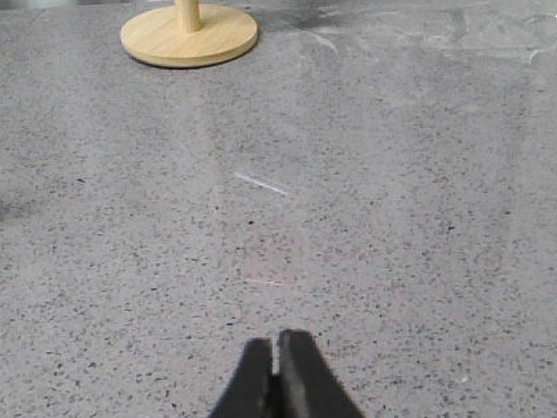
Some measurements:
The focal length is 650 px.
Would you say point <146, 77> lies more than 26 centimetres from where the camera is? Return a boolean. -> True
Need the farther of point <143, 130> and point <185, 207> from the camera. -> Point <143, 130>.
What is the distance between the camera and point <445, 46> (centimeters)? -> 57.6 centimetres.
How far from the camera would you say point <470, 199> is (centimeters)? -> 39.0 centimetres.
